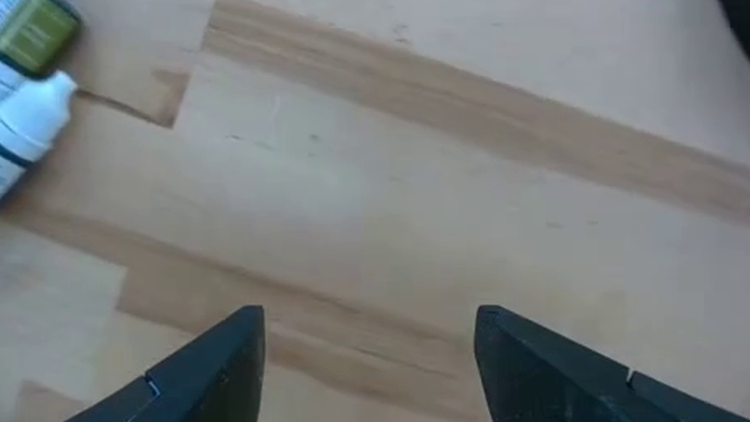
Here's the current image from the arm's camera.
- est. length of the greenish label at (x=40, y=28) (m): 0.020
